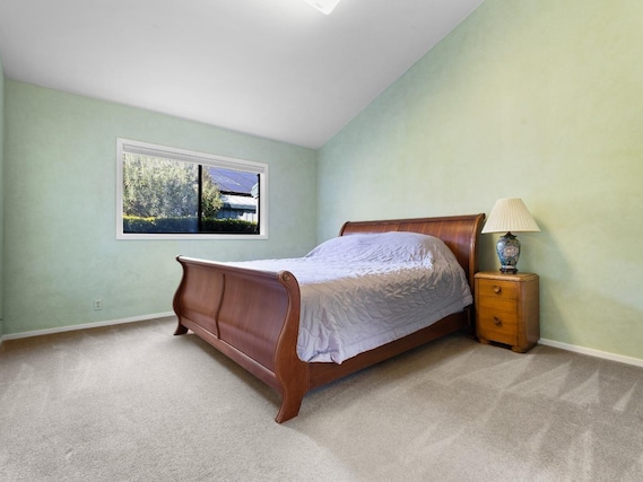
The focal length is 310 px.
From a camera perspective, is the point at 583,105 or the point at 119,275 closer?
the point at 583,105

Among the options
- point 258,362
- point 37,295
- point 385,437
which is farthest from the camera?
point 37,295

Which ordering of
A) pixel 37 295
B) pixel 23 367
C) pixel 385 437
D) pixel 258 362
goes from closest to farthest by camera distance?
pixel 385 437
pixel 258 362
pixel 23 367
pixel 37 295

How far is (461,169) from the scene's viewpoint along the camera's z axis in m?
3.17

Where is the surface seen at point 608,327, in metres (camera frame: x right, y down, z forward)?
(2.20, 0.67, 2.28)

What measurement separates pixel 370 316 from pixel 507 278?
1306 millimetres

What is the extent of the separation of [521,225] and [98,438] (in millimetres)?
2984

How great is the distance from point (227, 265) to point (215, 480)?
1236 millimetres

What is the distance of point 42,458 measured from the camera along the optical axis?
134 cm

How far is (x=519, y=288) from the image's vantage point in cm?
238

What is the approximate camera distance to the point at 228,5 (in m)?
2.49

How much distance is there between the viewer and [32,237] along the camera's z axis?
2974mm

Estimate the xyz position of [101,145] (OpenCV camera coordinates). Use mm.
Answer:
(-2265, -993, 3288)

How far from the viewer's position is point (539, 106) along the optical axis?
8.61 ft

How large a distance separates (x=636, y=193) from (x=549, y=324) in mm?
1194

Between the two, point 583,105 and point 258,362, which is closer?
point 258,362

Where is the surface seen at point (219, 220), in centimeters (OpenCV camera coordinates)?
(-135, -27, 419)

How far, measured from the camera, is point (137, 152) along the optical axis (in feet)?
11.6

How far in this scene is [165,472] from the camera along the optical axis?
1243mm

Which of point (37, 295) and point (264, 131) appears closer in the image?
point (37, 295)

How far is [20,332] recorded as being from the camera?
2.94m

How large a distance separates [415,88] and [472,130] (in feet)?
3.06

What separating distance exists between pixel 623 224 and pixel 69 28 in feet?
14.8
